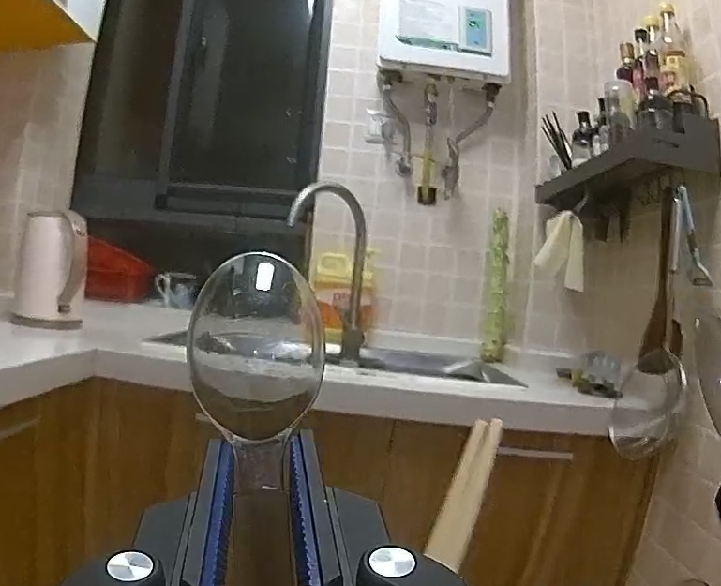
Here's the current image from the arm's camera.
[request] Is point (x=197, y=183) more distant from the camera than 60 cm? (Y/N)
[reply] Y
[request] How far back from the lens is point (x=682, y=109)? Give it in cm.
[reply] Point (x=682, y=109) sits about 86 cm away.
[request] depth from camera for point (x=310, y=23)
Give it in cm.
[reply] Roughly 155 cm.
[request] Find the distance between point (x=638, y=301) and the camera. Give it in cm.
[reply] The camera is 105 cm from point (x=638, y=301).
